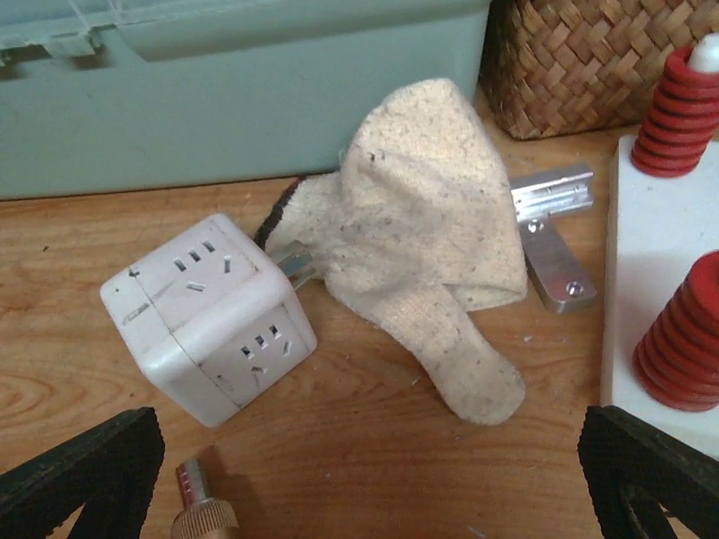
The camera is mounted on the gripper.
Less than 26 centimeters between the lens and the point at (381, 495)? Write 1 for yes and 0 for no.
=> 1
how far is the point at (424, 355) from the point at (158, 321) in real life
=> About 96 millimeters.
